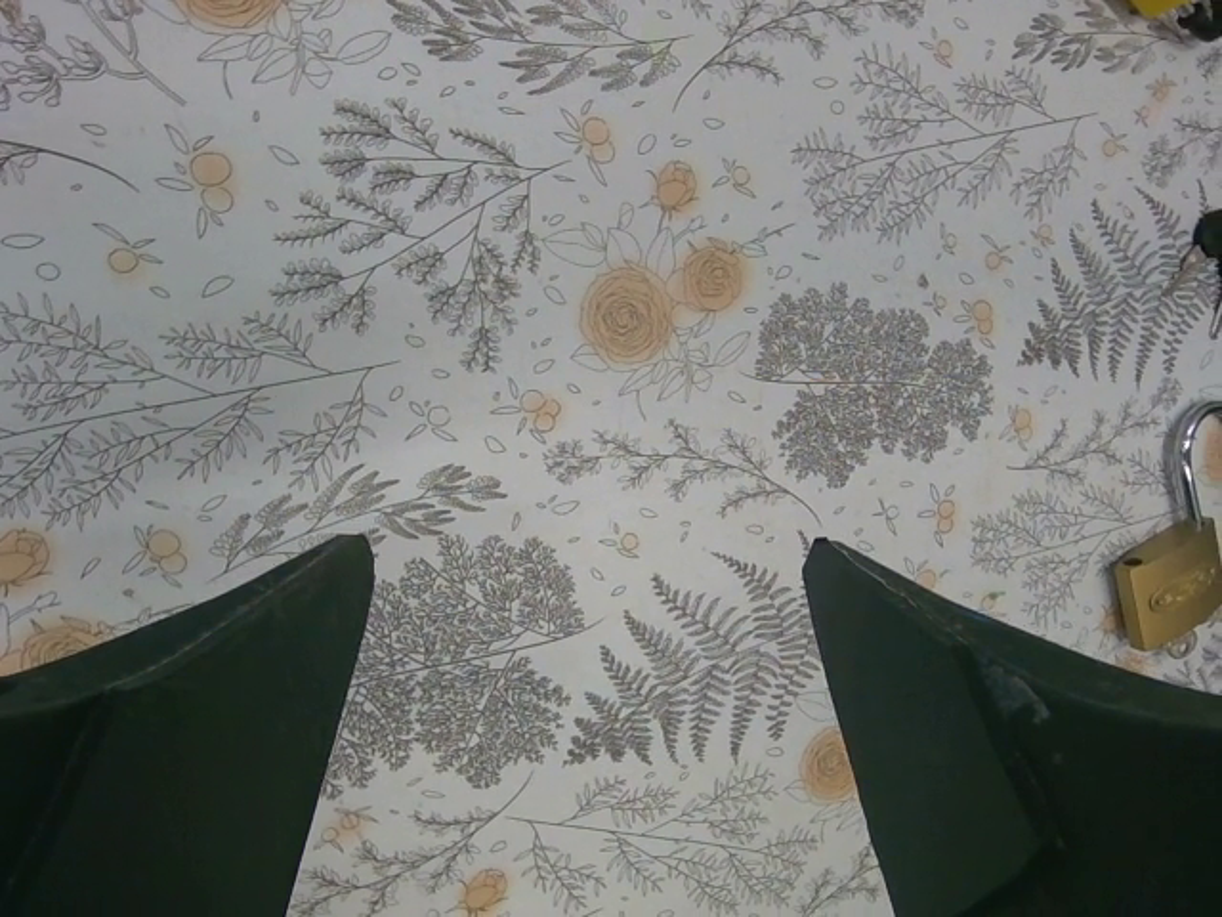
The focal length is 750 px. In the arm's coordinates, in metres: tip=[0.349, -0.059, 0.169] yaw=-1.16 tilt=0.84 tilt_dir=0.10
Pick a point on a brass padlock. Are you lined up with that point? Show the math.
Brass padlock: at (1169, 581)
Where the gripper would land, going straight down: (471, 479)
Error right in the image ≈ 0.364 m
Error up in the image ≈ -0.063 m
Image right, in the arm's axes = (cos(yaw), sin(yaw)) = (cos(-1.16), sin(-1.16)) = (0.399, -0.917)
Image up, in the arm's axes = (-sin(yaw), cos(yaw)) = (0.917, 0.399)
Move = error right × image right + error up × image up = 0.364 × (0.399, -0.917) + (-0.063) × (0.917, 0.399) = (0.087, -0.359) m
Target = tip + move = (0.349, -0.059) + (0.087, -0.359) = (0.436, -0.418) m
Length of the move = √(0.087² + (-0.359)²) = 0.369 m
Lined up (within 0.02 m)? 0.369 ≥ 0.02, so no
